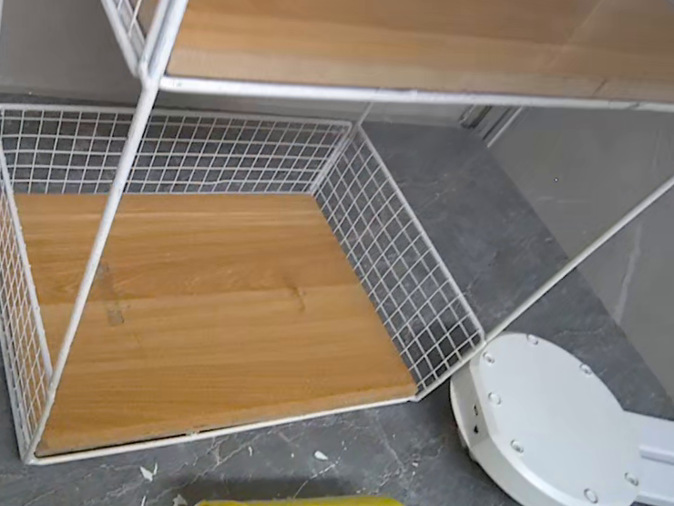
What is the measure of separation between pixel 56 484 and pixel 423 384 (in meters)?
0.286

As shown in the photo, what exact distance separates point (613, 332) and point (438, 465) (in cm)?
29.5

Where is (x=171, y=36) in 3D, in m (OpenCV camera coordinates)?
(-0.042, -0.051, 0.157)

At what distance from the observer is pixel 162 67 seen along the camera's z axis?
0.161 meters

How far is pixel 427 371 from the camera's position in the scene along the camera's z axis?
51.2 centimetres

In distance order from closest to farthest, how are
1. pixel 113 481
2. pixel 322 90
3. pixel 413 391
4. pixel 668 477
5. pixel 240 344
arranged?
pixel 322 90, pixel 113 481, pixel 240 344, pixel 413 391, pixel 668 477

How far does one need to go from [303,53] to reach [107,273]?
0.860 feet

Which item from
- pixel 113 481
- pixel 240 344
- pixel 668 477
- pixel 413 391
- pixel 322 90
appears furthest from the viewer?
pixel 668 477

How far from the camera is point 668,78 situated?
0.310 m

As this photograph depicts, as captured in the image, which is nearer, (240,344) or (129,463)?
(129,463)

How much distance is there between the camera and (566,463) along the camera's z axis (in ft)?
1.505

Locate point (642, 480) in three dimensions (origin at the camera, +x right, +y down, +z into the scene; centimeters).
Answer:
(20.8, 15.9, 52.7)

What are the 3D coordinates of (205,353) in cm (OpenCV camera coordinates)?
(-8.7, 6.2, 40.8)

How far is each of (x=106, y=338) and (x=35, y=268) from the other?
0.068 m

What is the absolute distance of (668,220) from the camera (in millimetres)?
754

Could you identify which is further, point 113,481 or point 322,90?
point 113,481

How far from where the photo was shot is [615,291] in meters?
0.765

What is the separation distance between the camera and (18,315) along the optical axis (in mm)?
323

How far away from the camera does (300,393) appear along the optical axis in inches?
16.91

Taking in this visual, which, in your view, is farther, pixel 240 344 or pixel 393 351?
pixel 393 351

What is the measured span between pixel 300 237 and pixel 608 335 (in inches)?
12.80

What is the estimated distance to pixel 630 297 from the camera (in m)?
0.775

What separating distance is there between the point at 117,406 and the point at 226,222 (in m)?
0.197
